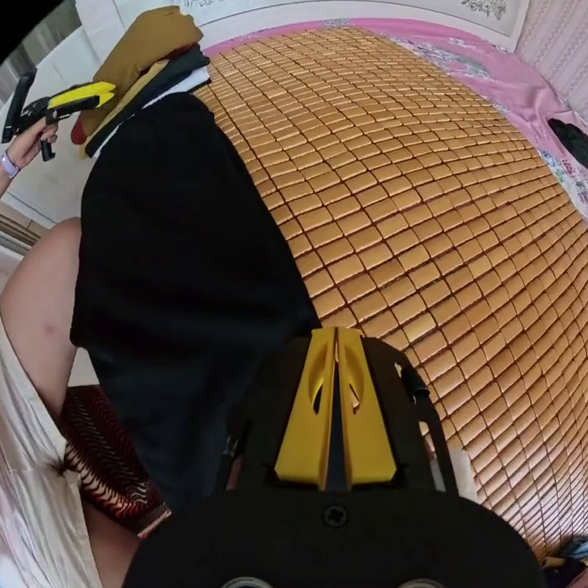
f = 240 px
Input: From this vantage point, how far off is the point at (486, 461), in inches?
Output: 7.4
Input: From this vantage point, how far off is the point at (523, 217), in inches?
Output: 10.6
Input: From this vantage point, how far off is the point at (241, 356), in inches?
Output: 9.6
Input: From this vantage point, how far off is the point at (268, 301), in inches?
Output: 9.9
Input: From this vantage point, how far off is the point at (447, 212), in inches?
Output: 10.8
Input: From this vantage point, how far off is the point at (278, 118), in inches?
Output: 14.2
